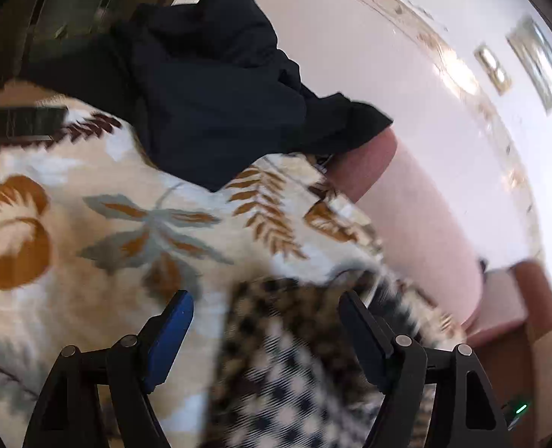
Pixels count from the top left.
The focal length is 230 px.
depth to point x=427, y=143 - 0.623 m.
depth order point x=335, y=166 vs point x=129, y=103 - farther - Point x=335, y=166.
viewer distance to point x=443, y=231 - 0.518 m.
point x=199, y=45 to point x=427, y=143 dist - 0.716 m.
camera depth of point x=189, y=373 - 0.141 m.
camera-to-point x=199, y=45 distance - 0.252 m.
distance from point x=443, y=231 to point x=122, y=113 - 0.743 m.
